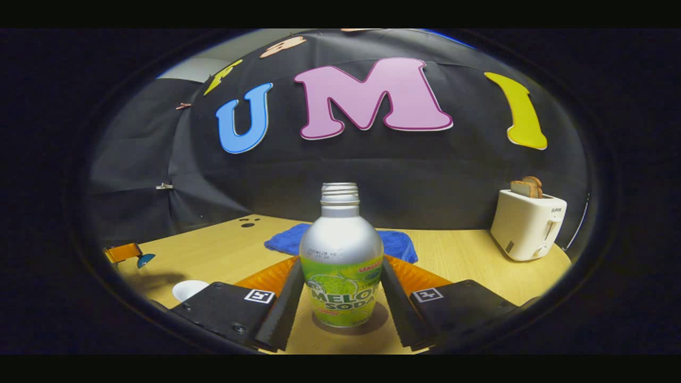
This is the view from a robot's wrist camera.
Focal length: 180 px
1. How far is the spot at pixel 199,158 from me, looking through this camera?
580 mm or so.
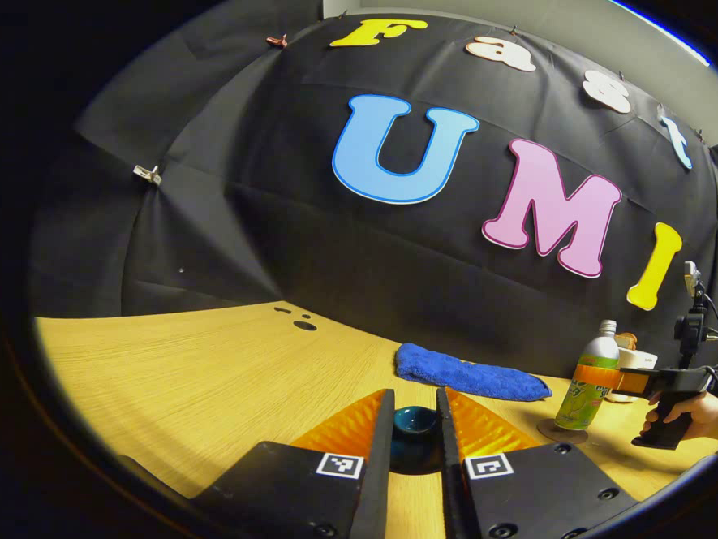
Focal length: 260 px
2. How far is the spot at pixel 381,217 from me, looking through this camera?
575 mm or so.
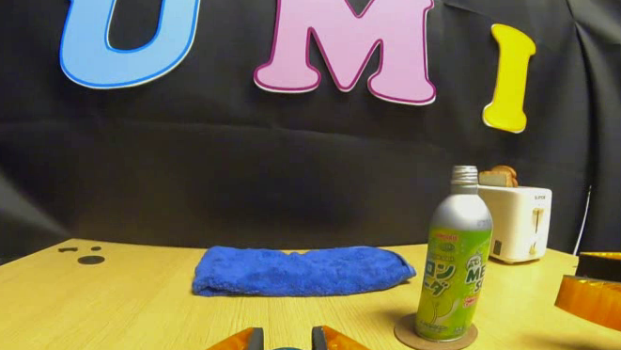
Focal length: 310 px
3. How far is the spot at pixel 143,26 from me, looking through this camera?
438 mm or so.
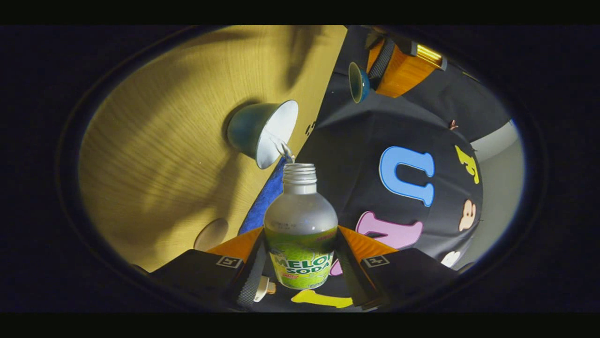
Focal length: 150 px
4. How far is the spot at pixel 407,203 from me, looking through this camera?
464 mm or so.
